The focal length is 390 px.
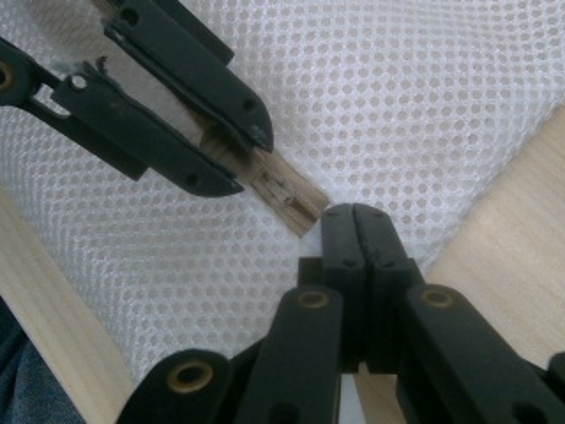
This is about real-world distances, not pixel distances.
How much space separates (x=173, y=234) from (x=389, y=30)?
8.9 centimetres

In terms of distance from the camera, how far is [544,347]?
98 mm

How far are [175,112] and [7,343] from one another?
0.18m

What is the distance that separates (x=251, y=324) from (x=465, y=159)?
0.07 m

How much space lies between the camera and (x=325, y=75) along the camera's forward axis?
0.12 m

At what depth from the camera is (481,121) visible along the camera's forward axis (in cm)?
10.4

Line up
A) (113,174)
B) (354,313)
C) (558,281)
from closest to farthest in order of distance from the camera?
(354,313), (558,281), (113,174)

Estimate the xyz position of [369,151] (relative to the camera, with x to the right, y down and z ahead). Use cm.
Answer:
(2.5, -1.8, 11.0)

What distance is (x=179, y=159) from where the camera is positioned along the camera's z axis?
0.09 metres

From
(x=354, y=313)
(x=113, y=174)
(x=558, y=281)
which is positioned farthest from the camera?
(x=113, y=174)

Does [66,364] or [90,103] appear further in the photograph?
[66,364]

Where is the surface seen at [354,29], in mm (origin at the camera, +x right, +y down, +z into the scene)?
(22, -57, 118)

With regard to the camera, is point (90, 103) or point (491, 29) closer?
point (90, 103)

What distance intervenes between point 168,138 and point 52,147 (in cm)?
6.6

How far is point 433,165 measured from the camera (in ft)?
0.34

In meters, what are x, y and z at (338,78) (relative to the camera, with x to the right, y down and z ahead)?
(0.017, -0.040, 0.115)

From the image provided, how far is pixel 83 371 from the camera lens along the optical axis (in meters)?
0.12

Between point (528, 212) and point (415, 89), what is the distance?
0.159 ft

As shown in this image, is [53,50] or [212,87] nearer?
[212,87]

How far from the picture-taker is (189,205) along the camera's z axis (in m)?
0.12

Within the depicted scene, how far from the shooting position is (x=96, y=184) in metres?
0.12

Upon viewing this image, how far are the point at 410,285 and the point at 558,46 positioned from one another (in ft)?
0.30

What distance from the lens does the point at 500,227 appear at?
10.5 centimetres
